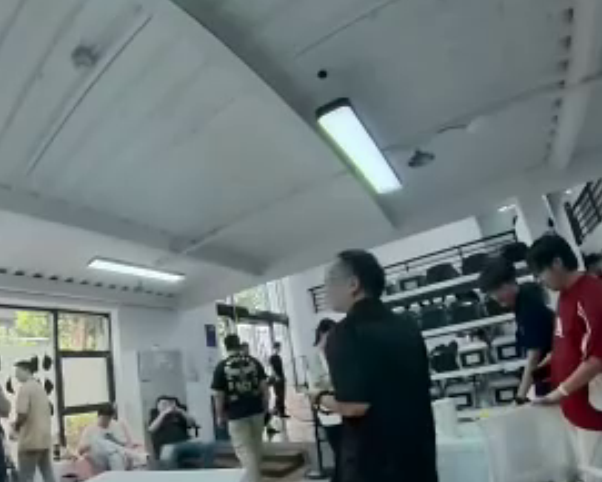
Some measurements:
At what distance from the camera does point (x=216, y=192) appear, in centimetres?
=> 295.7 centimetres
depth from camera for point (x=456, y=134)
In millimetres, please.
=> 2873 millimetres
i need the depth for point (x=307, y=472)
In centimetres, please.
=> 341.6 centimetres
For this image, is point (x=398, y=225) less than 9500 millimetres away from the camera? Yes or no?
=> Yes
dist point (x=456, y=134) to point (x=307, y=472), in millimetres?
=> 3804 millimetres
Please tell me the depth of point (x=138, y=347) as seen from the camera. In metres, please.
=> 4.562 metres
